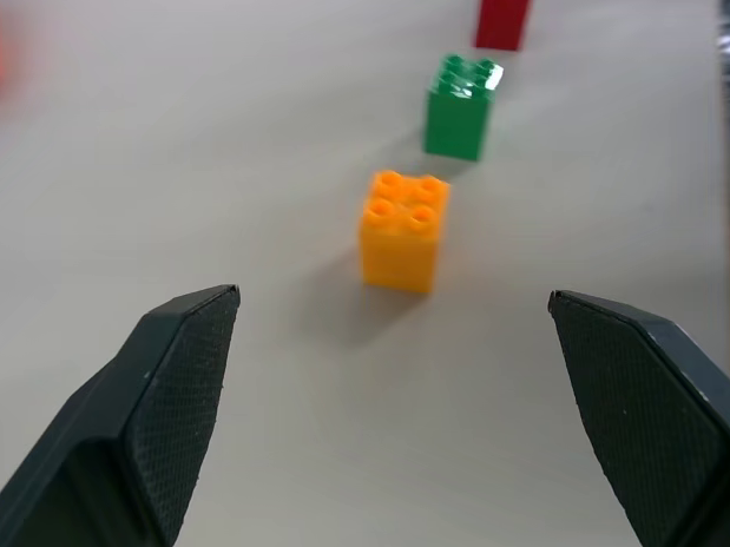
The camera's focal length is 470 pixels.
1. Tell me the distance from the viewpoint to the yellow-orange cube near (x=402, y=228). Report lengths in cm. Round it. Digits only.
19
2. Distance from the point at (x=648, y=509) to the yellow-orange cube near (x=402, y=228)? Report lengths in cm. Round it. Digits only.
13
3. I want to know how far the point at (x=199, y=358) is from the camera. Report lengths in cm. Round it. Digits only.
8
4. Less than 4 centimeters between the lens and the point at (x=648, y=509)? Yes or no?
no
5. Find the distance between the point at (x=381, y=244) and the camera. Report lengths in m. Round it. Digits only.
0.19
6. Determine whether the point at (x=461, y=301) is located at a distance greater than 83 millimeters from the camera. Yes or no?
yes
